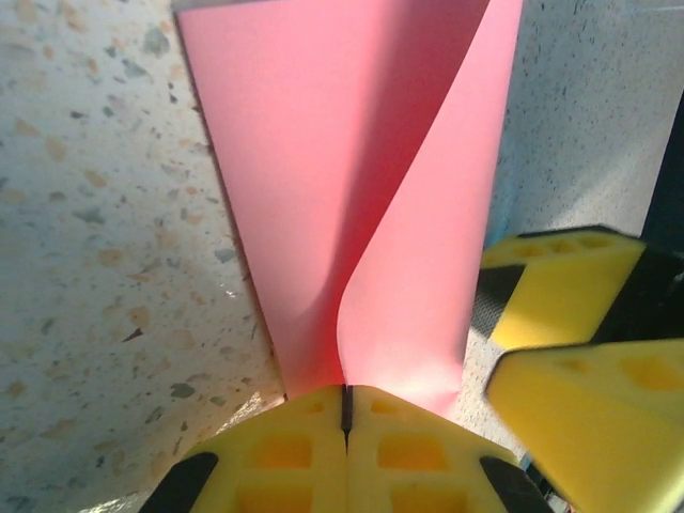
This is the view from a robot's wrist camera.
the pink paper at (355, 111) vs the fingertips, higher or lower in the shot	Higher
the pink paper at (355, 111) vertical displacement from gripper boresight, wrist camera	Up 0.062 metres
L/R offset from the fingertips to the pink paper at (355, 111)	Right 0.001 metres
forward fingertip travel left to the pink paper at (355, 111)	0.012 metres
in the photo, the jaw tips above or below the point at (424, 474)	Above
